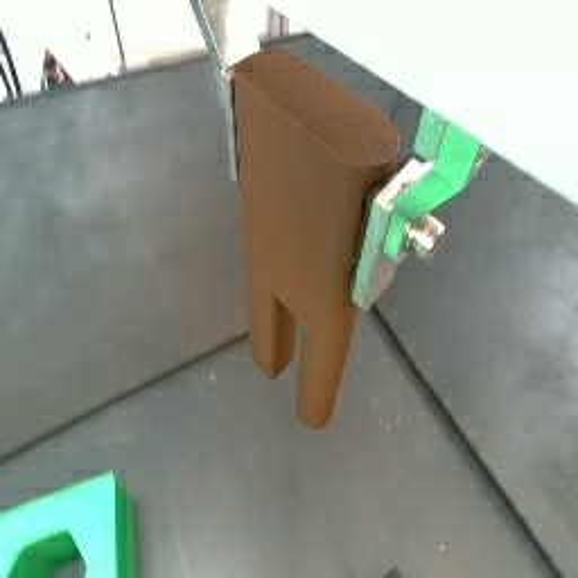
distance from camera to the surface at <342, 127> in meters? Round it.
0.12
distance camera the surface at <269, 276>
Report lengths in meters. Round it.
0.18
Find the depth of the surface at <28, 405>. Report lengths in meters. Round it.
0.30
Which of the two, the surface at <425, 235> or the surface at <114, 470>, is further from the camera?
surface at <114, 470>
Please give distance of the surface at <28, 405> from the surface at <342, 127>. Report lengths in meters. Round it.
0.32
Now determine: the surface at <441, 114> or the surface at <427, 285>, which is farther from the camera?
surface at <427, 285>
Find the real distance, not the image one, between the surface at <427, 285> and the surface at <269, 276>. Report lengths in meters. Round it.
0.24
